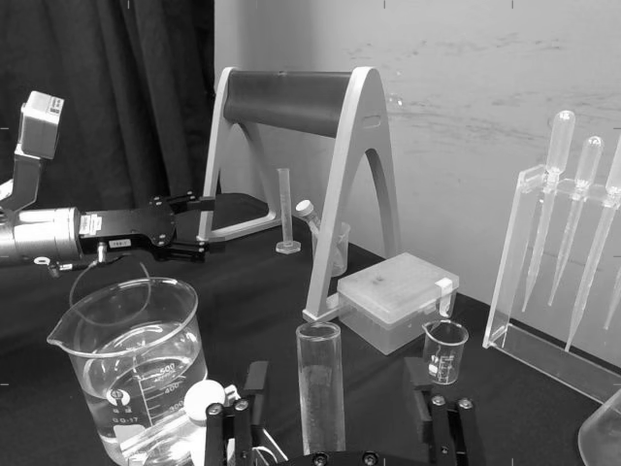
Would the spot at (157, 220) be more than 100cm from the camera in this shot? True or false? False
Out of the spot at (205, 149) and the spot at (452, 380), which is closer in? spot at (452, 380)
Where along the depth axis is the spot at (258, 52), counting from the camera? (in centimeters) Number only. 115.6
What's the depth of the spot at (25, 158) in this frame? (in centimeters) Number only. 32.1
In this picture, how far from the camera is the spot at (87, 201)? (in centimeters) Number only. 115.3
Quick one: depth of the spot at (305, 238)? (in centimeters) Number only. 65.7
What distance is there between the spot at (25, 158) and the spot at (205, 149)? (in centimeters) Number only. 67.5
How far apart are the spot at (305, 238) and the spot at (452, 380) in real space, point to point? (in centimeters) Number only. 35.7
